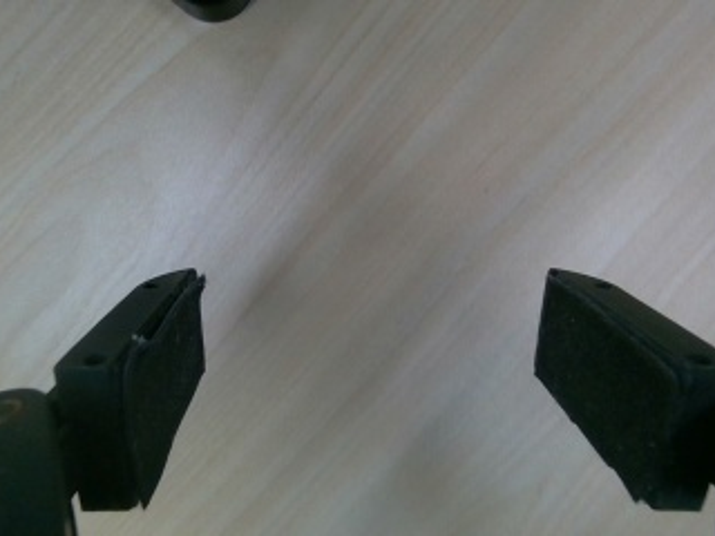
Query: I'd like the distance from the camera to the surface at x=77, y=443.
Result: 6.4 cm
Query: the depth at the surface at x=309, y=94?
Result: 15.4 cm
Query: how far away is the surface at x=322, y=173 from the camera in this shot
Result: 15.8 cm
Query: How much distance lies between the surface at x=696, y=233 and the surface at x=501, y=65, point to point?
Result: 9.2 cm
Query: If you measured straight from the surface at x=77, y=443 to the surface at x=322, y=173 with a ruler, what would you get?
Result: 11.2 cm
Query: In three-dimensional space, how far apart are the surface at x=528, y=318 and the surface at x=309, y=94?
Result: 10.6 cm
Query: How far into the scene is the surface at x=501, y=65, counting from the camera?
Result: 16.2 cm
